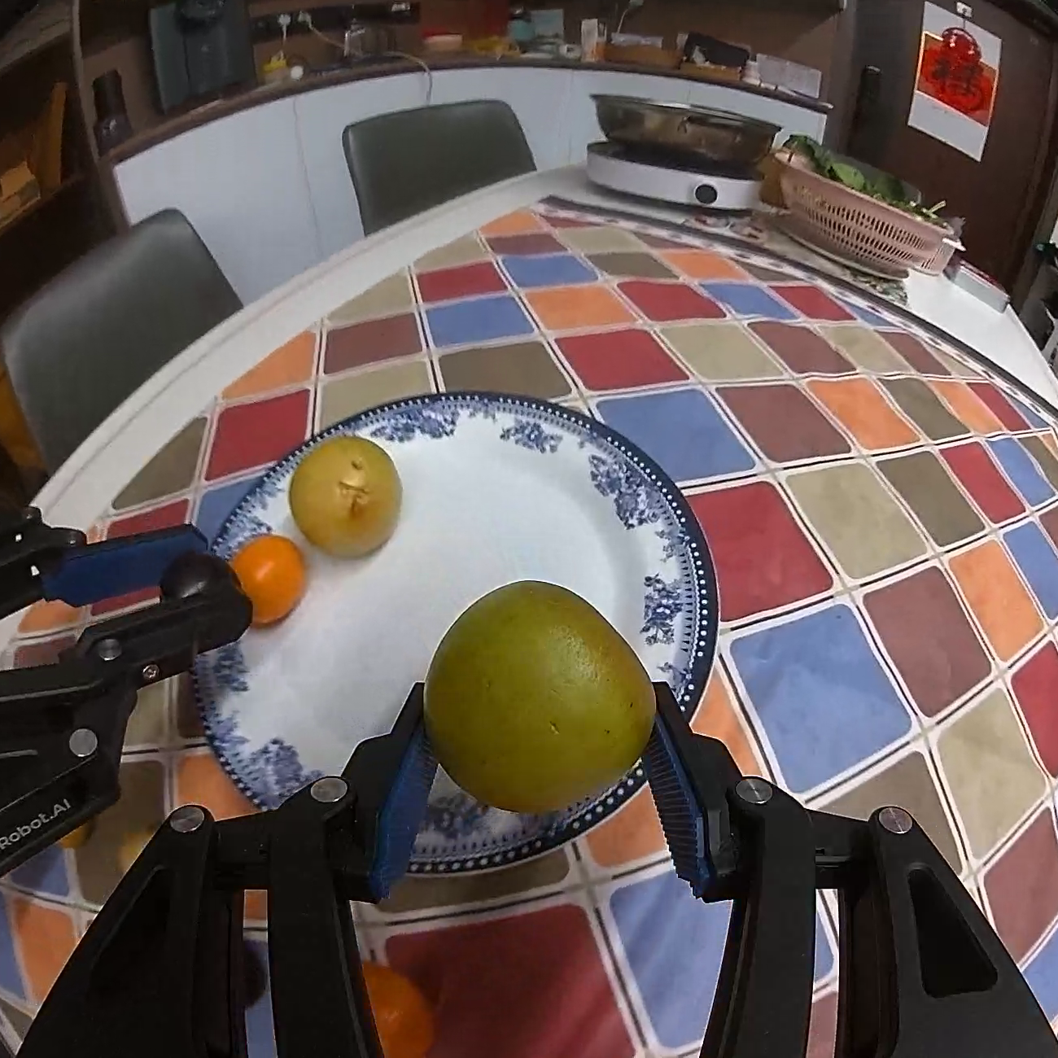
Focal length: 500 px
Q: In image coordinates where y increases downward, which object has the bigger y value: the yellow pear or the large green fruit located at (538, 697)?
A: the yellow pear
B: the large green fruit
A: B
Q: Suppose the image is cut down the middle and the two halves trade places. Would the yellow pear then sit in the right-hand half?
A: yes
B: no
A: A
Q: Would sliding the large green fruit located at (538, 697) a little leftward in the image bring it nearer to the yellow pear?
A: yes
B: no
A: A
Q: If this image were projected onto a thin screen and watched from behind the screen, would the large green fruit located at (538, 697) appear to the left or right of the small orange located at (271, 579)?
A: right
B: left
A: B
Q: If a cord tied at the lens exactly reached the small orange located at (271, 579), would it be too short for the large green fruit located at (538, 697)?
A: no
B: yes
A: A
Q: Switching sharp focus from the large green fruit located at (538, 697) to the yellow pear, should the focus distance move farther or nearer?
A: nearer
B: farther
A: B
